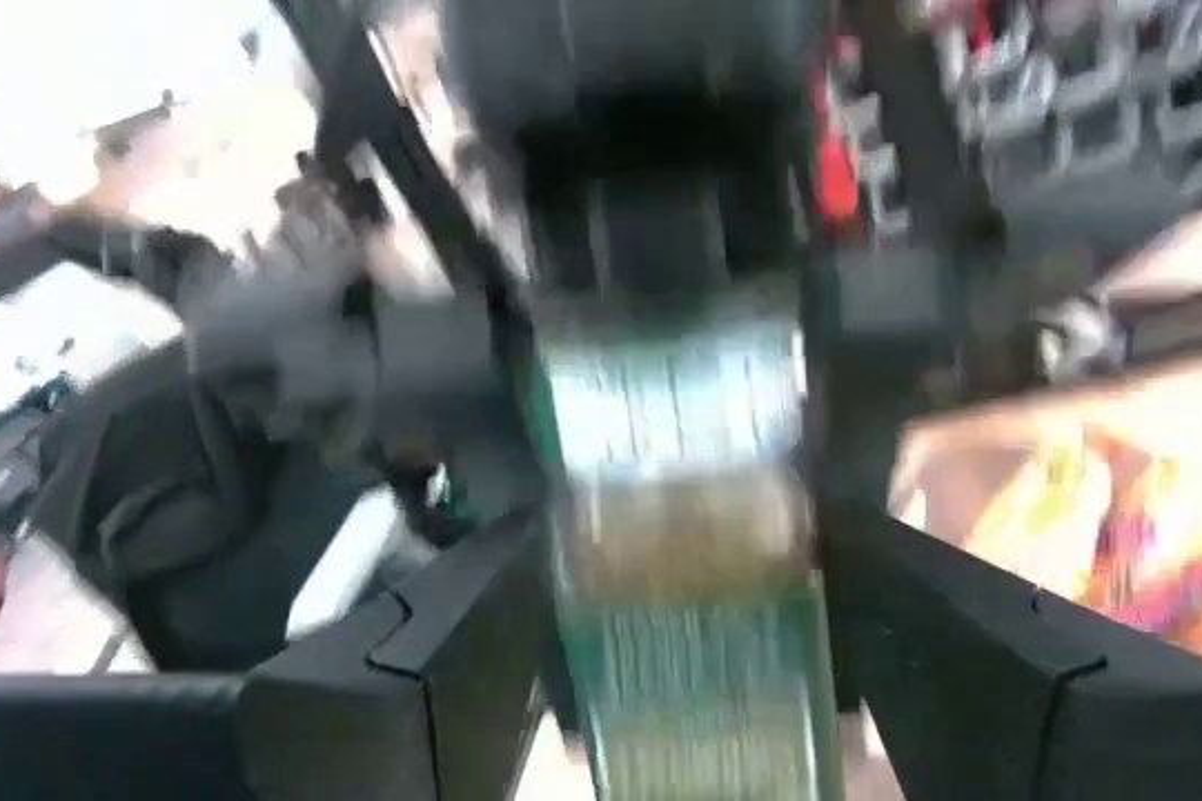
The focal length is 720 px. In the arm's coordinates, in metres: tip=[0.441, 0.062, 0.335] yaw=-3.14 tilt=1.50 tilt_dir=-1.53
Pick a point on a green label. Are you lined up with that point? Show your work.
Green label: pixel (675, 555)
Spot straight below the gripper: (683, 527)
Error right in the image: about 0.000 m
Error up in the image: about -0.010 m
Image right, in the arm's axes = (cos(yaw), sin(yaw)) = (cos(-3.14), sin(-3.14)) = (-1.000, -0.002)
Image up, in the arm's axes = (-sin(yaw), cos(yaw)) = (0.002, -1.000)
Move = error right * image right + error up * image up = 0.000 * (-1.000, -0.002) + (-0.010) * (0.002, -1.000) = (0.000, 0.010) m
New position = tip + move = (0.441, 0.062) + (0.000, 0.010) = (0.441, 0.072) m
Length of the move = sqrt(0.000^2 + 0.010^2) = 0.010 m
Lined up (within 0.02 m)? 0.010 < 0.02, so yes
